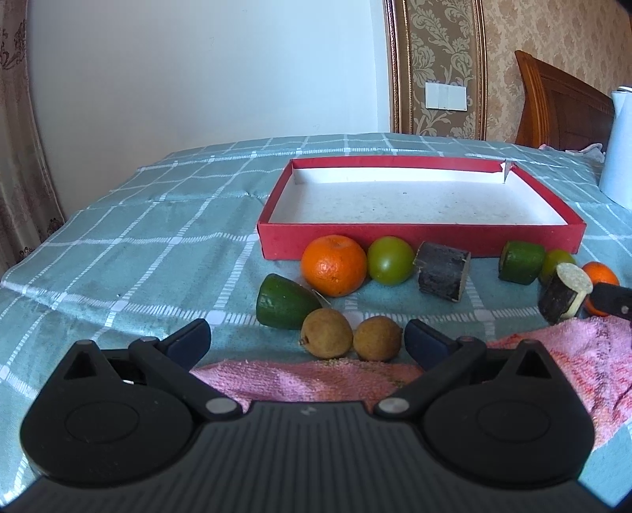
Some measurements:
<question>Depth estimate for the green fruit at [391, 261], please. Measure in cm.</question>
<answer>Roughly 18.7 centimetres.</answer>
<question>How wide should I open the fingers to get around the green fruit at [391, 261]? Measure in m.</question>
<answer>It's about 0.031 metres across.</answer>
